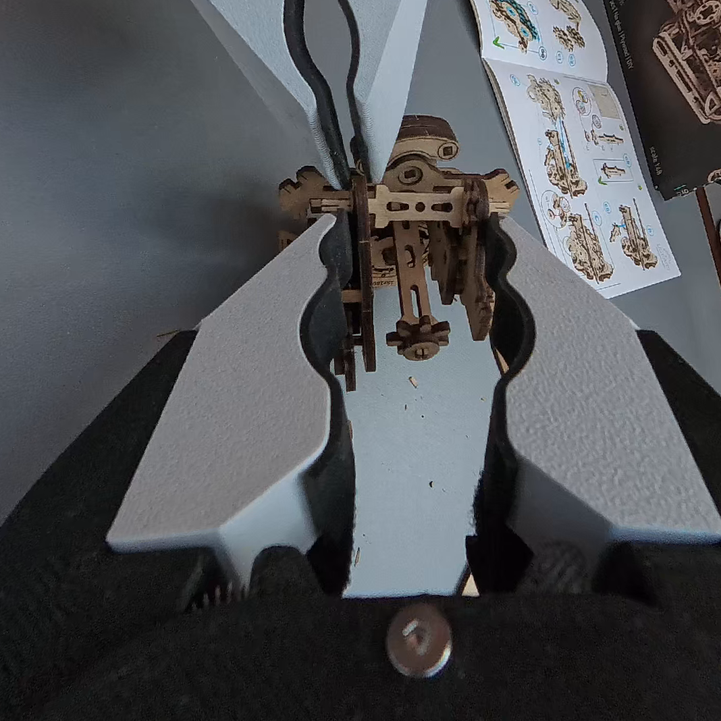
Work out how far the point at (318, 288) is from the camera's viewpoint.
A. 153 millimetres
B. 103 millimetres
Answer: B
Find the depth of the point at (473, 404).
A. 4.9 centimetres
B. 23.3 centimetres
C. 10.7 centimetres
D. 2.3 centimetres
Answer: B
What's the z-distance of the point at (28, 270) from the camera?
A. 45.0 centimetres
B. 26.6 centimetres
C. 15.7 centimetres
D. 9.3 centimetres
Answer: C
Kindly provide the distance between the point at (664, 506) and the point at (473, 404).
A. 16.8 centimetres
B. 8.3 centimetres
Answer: A
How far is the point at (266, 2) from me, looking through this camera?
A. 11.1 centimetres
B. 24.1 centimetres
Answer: A
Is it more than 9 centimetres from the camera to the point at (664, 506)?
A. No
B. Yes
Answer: A
